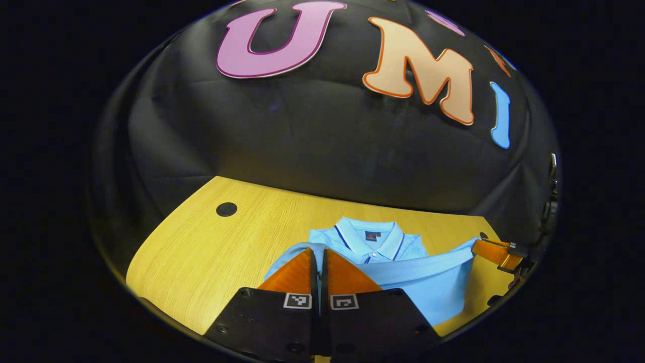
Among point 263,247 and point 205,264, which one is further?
point 263,247

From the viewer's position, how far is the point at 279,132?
0.334 m

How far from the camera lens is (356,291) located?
0.245 feet

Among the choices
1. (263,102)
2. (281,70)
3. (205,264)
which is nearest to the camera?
(205,264)

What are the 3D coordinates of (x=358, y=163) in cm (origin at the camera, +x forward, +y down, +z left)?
(36.5, -5.9, -8.4)

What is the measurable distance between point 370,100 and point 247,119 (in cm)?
27.4

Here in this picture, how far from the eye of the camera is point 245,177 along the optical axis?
0.411 metres

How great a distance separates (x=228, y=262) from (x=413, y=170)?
46.4cm

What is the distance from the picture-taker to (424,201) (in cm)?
41.5

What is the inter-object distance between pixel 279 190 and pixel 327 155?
0.589ft

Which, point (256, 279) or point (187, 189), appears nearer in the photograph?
point (256, 279)

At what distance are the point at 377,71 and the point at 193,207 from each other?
0.540 m

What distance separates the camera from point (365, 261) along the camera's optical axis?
27.1 centimetres

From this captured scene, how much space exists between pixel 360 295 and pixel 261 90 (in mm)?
392

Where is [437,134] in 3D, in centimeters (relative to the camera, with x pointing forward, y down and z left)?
(29.7, -13.9, -27.5)

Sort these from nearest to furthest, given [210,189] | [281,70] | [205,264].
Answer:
[205,264] < [281,70] < [210,189]

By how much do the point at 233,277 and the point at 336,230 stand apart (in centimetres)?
23.9

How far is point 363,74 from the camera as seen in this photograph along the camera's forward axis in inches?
9.55

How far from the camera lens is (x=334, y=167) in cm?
37.7

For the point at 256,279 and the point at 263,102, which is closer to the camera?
the point at 256,279

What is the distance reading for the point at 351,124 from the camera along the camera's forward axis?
313mm

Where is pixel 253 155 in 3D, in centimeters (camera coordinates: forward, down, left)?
(36.9, -8.6, 17.1)

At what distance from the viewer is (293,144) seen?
350mm
